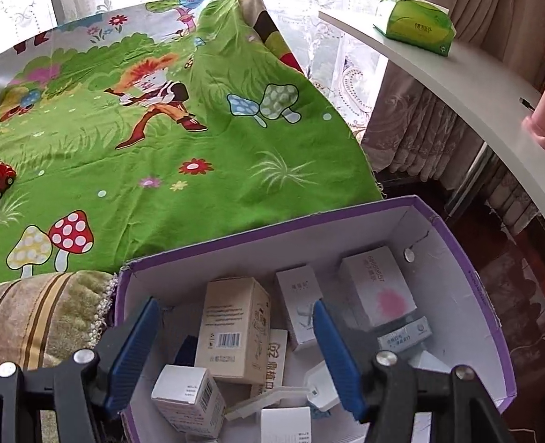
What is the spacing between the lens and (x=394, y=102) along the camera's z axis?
829 millimetres

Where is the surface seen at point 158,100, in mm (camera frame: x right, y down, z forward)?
(-171, -188, 392)

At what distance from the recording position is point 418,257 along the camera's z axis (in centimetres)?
30.5

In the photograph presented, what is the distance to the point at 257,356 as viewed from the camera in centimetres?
24.2

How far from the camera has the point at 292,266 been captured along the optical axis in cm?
31.3

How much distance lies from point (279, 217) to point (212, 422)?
19.4 cm

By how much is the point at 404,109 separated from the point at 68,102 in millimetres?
944

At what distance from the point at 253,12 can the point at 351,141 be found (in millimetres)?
250

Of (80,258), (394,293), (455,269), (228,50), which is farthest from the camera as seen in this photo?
(228,50)

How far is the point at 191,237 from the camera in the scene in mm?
240

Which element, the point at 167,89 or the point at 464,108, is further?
the point at 167,89

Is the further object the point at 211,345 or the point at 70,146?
the point at 70,146

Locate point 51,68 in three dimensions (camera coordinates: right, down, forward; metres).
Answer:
(-0.473, -0.346, 0.429)

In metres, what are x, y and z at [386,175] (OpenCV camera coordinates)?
(0.454, -0.180, 1.072)

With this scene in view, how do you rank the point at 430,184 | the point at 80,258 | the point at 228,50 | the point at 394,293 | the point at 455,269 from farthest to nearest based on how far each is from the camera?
the point at 430,184, the point at 228,50, the point at 394,293, the point at 455,269, the point at 80,258

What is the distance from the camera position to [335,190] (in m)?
0.290

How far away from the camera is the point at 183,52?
0.442m

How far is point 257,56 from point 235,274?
0.283 metres

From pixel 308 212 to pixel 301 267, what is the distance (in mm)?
73

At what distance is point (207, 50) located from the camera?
386 millimetres

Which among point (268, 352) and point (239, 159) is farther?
point (239, 159)

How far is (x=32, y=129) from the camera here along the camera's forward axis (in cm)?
35.3

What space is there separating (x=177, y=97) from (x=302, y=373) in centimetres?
41.0
